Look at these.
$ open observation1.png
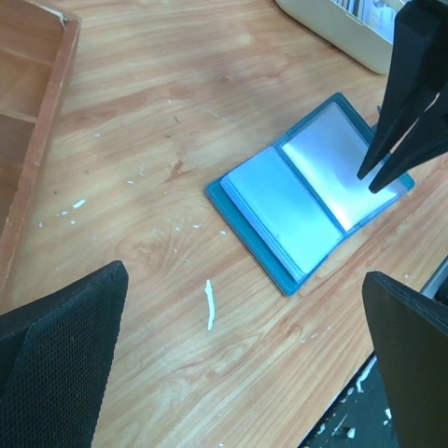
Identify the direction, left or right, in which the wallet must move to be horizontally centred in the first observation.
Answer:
left
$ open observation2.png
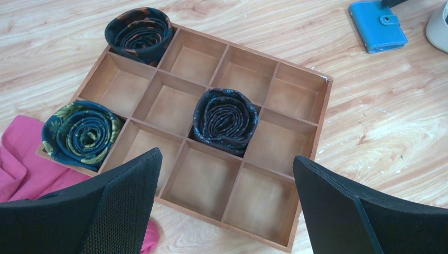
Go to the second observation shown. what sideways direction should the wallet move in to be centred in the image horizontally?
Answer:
left
